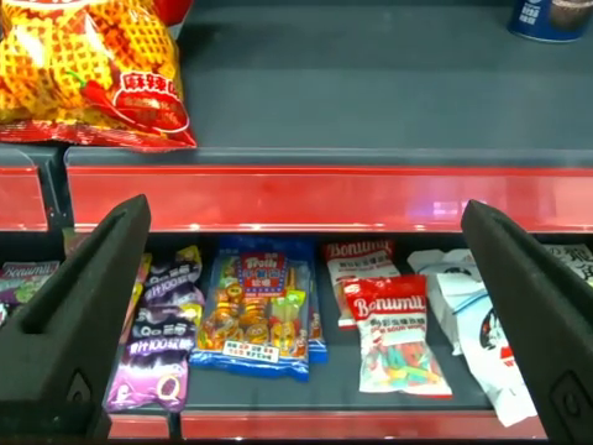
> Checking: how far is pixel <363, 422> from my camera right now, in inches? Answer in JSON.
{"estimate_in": 19.9}
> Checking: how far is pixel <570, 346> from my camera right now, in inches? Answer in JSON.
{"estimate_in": 3.2}
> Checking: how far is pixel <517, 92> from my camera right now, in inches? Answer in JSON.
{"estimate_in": 12.1}
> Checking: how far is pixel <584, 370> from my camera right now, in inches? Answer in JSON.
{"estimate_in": 3.0}
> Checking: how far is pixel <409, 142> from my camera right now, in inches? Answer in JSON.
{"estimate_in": 9.9}
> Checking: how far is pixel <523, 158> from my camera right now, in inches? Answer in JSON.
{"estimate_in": 9.6}
